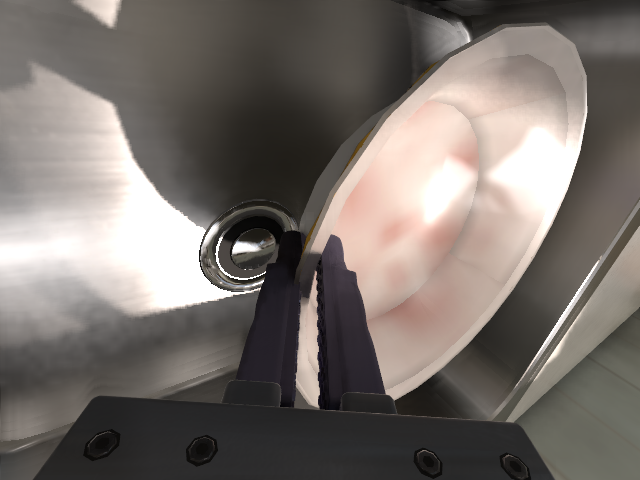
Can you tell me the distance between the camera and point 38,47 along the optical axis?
15.1 centimetres

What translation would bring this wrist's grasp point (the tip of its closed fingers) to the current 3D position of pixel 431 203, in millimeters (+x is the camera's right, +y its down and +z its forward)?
(96, -33, 90)

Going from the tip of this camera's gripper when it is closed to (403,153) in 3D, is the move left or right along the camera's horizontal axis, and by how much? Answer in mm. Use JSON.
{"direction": "right", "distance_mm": 62}

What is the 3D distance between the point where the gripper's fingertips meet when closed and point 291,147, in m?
0.11

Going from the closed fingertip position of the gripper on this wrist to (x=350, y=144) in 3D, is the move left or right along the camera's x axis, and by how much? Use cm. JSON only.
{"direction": "right", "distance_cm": 1.9}

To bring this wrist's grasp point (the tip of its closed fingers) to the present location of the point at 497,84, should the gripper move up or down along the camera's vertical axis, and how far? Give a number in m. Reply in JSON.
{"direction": "up", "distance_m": 0.086}

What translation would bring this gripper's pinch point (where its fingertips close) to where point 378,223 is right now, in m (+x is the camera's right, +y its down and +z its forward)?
(0.048, -0.016, 0.067)

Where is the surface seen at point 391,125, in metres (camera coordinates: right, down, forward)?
(0.025, -0.040, 0.111)

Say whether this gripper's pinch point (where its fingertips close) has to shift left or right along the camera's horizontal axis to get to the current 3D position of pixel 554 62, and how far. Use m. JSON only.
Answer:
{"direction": "right", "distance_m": 0.117}

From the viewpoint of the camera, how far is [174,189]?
0.22 m

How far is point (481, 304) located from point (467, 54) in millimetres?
213

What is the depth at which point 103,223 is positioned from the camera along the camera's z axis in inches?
7.96

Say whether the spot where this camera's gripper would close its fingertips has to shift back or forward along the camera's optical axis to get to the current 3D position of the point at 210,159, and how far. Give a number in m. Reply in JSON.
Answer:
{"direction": "forward", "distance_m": 0.052}

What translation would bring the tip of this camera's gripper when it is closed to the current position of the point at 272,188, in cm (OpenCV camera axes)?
(-3.4, -4.6, 9.0)

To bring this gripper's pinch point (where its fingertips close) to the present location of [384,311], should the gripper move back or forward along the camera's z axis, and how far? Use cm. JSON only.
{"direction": "forward", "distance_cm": 9.6}

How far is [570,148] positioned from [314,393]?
0.729 feet

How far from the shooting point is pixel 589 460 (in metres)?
0.44

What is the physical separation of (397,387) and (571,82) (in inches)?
8.51

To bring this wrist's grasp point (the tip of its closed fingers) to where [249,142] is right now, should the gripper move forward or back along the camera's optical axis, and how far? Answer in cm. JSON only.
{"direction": "forward", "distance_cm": 6.1}

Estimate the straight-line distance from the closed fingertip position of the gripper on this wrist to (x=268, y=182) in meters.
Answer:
0.10
